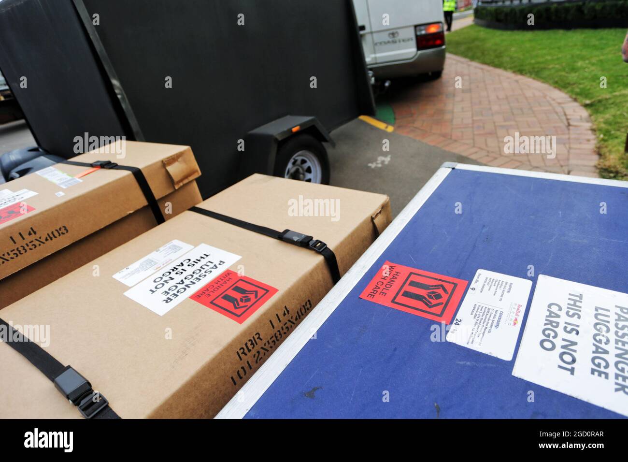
Input: What depth does the camera see the white consignment label at (181, 278) at?
Output: About 94.6 cm
Input: How far is the white consignment label at (181, 278) located from the strap buckle at (79, 392)?
Output: About 30.5 cm
Input: quick q: point (341, 311) under 45 cm from the cam?
Output: No
Input: Order point (455, 272) and the strap buckle at (79, 392) by distance to the camera: which is closest?
Output: The strap buckle at (79, 392)
Input: Tell me if point (625, 311) is nearer to the camera than 130 cm.
Output: Yes
Input: Tell me the distance from the viewpoint to point (414, 299).
Output: About 81.7 cm
